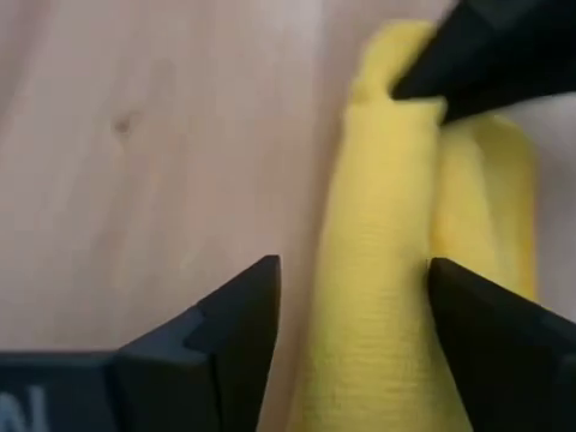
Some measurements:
**What distance is the roll at (x=388, y=288) from the camera at (cm)?**
10.2 centimeters

**How much distance separates the camera from point (x=515, y=213) (cm)?**
15.0 centimeters

**Point (x=139, y=271) — depth (cm)?**
11.7 centimeters

